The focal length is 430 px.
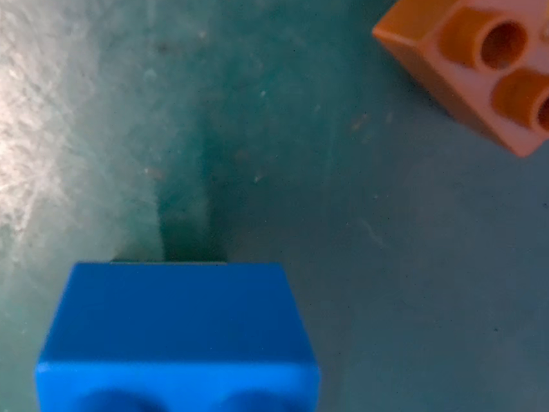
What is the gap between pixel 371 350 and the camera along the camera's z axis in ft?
0.444

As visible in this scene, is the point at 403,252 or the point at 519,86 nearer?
the point at 519,86

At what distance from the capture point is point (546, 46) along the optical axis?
0.289 ft

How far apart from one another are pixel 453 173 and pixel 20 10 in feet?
0.337

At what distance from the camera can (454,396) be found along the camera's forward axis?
150mm

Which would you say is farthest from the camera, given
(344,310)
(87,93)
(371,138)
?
(344,310)

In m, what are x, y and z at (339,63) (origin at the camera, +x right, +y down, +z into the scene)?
(0.012, -0.028, 0.098)

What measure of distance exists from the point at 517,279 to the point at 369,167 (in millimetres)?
54

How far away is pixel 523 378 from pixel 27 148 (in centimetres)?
15.2

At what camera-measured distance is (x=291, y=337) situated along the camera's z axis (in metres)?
0.069

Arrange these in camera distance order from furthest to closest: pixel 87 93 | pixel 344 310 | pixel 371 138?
pixel 344 310 → pixel 371 138 → pixel 87 93

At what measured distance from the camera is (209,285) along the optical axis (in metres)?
0.075

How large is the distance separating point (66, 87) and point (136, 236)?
37 mm

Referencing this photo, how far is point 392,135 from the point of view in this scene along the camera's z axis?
10.8 cm

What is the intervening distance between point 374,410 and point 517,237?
62 millimetres

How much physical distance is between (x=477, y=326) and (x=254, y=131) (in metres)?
0.085

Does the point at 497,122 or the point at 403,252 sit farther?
the point at 403,252

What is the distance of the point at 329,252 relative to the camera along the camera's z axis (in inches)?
4.64

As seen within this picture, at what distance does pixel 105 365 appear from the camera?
0.192 ft

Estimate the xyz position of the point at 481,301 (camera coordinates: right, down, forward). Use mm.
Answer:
(52, 24, 135)

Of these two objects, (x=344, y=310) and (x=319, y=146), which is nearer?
(x=319, y=146)

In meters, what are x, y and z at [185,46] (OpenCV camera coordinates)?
(-0.019, -0.031, 0.088)

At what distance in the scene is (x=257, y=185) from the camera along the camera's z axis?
105mm
